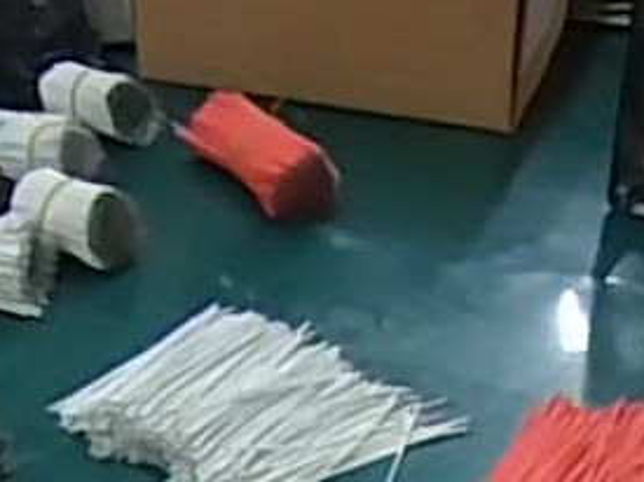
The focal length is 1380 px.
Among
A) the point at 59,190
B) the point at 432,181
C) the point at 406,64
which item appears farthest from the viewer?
the point at 406,64

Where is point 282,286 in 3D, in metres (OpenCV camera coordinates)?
(-0.016, 0.019, 0.570)

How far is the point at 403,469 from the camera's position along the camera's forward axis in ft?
1.546

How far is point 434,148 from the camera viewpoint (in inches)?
26.91

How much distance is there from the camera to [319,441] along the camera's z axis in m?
0.471

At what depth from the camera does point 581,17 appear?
2.683 feet

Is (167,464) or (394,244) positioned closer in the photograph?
(167,464)

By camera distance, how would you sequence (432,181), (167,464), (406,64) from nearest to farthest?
(167,464) → (432,181) → (406,64)

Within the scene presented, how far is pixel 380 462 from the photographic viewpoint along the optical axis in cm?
47.1

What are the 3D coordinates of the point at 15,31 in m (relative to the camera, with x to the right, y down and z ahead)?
(-0.157, -0.107, 0.714)

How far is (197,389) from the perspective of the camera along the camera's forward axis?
478 millimetres

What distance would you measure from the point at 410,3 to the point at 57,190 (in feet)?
0.706

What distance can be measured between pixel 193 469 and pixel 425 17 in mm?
326

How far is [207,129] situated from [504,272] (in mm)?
163

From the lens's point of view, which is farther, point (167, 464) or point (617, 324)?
point (617, 324)

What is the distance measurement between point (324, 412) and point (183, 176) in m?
0.200

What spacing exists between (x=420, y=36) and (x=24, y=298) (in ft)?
0.906

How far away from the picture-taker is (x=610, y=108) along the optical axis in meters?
0.780

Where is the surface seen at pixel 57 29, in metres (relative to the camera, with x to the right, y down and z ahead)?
(-0.137, -0.109, 0.722)

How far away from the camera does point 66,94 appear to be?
67.9 cm

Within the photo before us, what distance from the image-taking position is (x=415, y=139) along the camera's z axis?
27.50 inches

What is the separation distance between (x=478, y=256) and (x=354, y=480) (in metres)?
0.159

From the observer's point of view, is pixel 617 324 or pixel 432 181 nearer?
pixel 617 324
